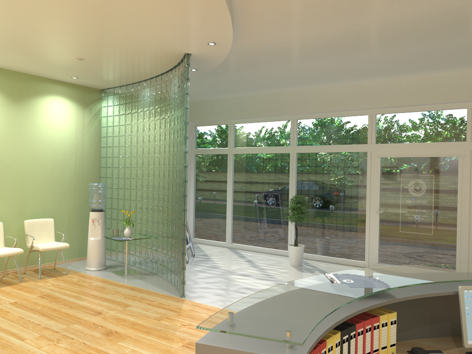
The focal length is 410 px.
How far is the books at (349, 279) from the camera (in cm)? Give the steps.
Edge pixels: (333, 275), (362, 275)
Real size ≈ 15.8 cm
Size in the image = 362 - 333 = 29 px
Distance from the camera = focal length · real size / size in the image = 410 · 15.8 / 29 = 223.4 cm
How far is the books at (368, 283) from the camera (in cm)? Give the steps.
Edge pixels: (346, 284), (389, 285)
Real size ≈ 22.8 cm
Size in the image = √((389 - 346)² + (285 - 284)²) = 43 px
Distance from the camera = focal length · real size / size in the image = 410 · 22.8 / 43 = 217.4 cm
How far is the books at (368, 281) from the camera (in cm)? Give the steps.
Edge pixels: (346, 284), (389, 285)
Real size ≈ 22.9 cm
Size in the image = √((389 - 346)² + (285 - 284)²) = 43 px
Distance from the camera = focal length · real size / size in the image = 410 · 22.9 / 43 = 218.3 cm
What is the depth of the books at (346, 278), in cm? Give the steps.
Edge pixels: (326, 277), (360, 278)
Real size ≈ 18.7 cm
Size in the image = √((360 - 326)² + (278 - 277)²) = 34 px
Distance from the camera = focal length · real size / size in the image = 410 · 18.7 / 34 = 225.5 cm
